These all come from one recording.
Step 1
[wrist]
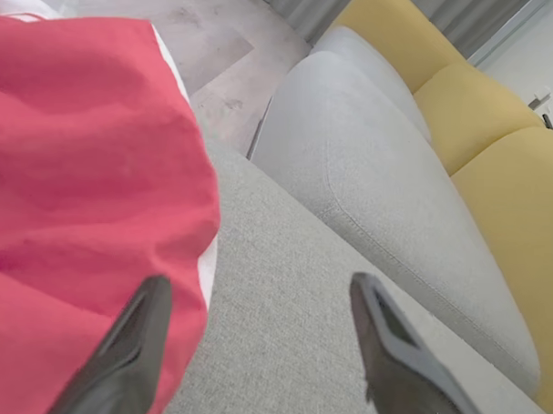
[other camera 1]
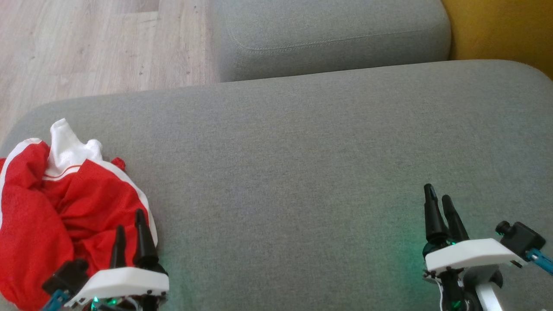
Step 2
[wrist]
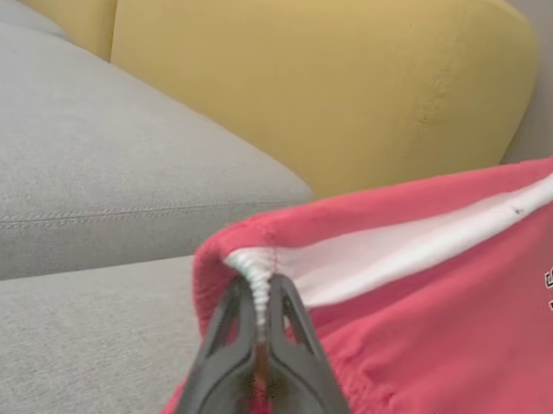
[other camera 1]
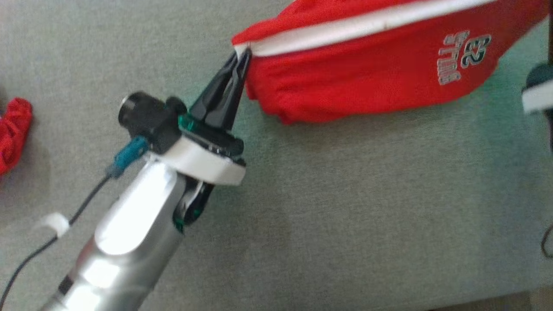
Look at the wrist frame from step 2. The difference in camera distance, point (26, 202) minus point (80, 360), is 203 millimeters.
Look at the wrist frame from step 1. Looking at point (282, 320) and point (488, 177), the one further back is point (488, 177).
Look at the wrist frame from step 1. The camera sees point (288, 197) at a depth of 411 millimeters.
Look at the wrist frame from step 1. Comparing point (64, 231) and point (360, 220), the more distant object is point (360, 220).
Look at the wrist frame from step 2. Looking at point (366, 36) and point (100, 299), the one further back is point (366, 36).
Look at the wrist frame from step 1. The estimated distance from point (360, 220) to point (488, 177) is 1025 millimeters.
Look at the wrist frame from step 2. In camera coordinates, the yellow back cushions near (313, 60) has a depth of 775 millimeters.
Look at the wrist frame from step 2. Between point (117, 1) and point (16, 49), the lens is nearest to point (16, 49).
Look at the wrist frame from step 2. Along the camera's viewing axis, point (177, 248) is 500 millimeters out.
